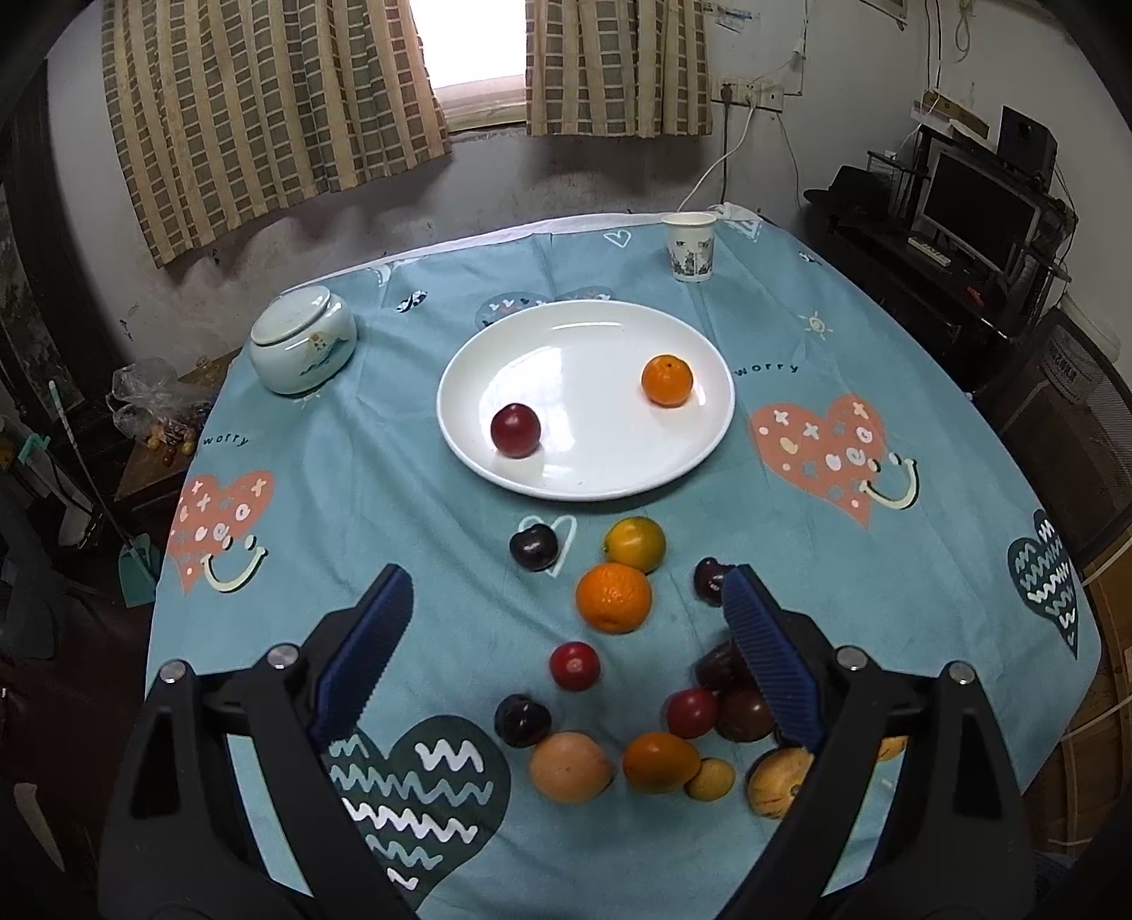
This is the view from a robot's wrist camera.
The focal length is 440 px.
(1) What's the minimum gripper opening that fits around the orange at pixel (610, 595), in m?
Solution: 0.045 m
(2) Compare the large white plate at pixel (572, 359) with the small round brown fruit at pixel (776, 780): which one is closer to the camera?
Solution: the small round brown fruit
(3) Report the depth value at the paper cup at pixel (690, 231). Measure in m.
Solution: 0.467 m
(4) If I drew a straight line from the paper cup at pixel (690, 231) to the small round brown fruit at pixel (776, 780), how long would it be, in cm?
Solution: 53.9 cm
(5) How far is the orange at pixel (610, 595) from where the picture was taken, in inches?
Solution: 9.4 in
